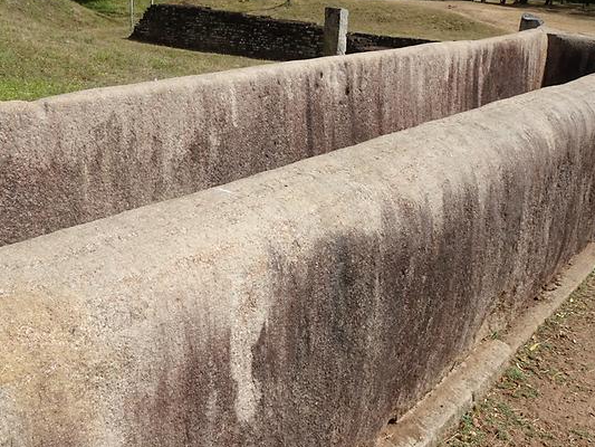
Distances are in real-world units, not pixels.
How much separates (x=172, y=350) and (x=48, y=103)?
1993 millimetres

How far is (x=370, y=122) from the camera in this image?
5095 mm

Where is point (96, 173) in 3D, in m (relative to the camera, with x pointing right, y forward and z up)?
(-1.00, 3.39, 0.25)

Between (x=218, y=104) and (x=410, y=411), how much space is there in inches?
78.1

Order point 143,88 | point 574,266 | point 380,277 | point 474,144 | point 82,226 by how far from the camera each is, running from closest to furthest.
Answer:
point 82,226 → point 380,277 → point 474,144 → point 143,88 → point 574,266

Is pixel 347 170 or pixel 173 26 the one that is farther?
pixel 173 26

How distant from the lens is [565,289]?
414cm

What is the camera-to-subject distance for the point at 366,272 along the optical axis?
217 cm

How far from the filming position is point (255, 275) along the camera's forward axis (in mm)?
1760

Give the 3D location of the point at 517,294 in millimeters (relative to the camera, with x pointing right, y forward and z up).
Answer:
(1098, 3599, -348)

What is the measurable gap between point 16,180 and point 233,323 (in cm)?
180

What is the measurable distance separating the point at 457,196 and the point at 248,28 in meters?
14.0

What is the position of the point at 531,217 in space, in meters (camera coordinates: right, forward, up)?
(1.12, 3.40, 0.04)

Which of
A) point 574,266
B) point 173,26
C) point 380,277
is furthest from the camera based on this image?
point 173,26

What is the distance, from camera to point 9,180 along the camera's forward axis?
9.93ft

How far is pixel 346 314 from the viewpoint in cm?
213

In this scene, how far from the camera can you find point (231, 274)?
1703 millimetres

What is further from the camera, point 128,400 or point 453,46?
point 453,46

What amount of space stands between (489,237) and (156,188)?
1731 millimetres

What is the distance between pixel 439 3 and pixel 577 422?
70.7 ft

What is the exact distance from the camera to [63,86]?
28.4 feet

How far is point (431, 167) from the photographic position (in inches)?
99.9

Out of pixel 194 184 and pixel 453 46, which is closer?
pixel 194 184
